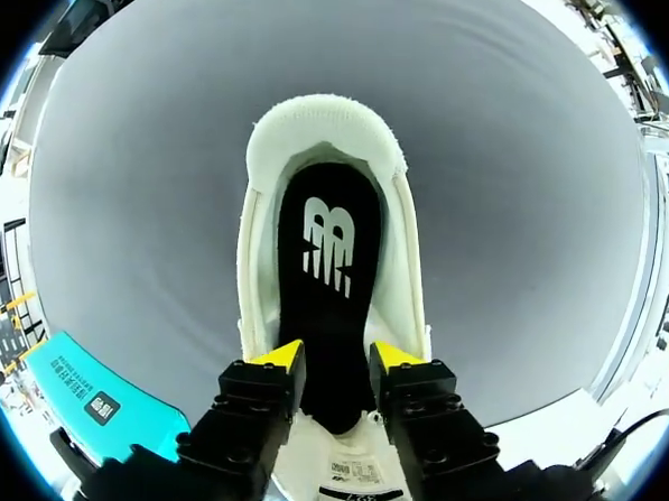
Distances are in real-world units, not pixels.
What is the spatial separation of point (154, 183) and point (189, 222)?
0.199 feet

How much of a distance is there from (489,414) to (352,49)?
452 millimetres

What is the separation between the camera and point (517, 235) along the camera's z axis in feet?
0.56

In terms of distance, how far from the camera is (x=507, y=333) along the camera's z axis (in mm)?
192

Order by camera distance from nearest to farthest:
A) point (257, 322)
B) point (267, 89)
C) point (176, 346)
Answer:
point (257, 322)
point (267, 89)
point (176, 346)

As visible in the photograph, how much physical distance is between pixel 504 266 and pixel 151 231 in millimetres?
334

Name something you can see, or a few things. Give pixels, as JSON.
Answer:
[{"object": "white shoe", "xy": [319, 124]}, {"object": "black insole", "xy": [324, 269]}]

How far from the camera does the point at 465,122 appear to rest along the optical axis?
0.506ft

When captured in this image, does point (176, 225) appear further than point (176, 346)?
No

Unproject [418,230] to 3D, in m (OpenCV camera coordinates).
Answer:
(0.064, -0.016, 0.173)

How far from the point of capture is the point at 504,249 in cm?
17.4

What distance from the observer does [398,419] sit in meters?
0.06

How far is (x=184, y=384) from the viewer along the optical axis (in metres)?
0.21

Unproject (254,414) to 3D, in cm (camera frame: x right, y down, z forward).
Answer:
(-2.7, 5.4, 6.1)

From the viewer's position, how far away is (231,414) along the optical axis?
60mm

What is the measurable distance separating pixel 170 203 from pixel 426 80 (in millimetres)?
244

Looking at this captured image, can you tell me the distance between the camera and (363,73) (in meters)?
0.15

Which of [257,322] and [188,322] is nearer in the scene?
[257,322]
